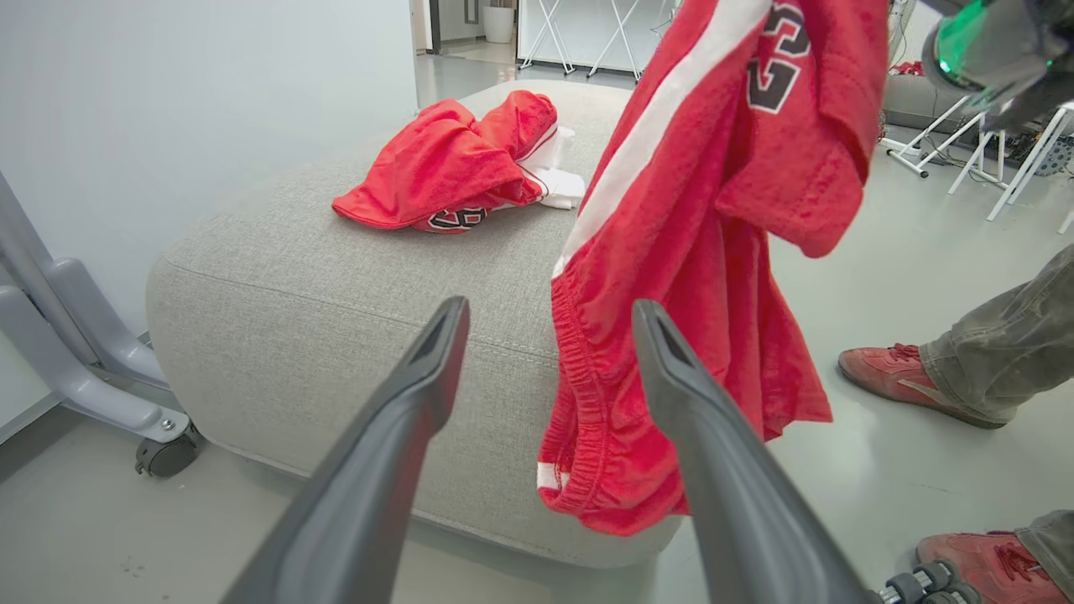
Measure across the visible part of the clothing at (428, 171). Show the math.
Real size: about 21.6 cm
Endpoints: (352, 189), (571, 139)
Apparent size = sqrt((571 - 352)^2 + (189 - 139)^2) = 225 px
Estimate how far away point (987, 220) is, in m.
1.428
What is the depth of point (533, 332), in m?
0.298
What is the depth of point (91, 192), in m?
0.505
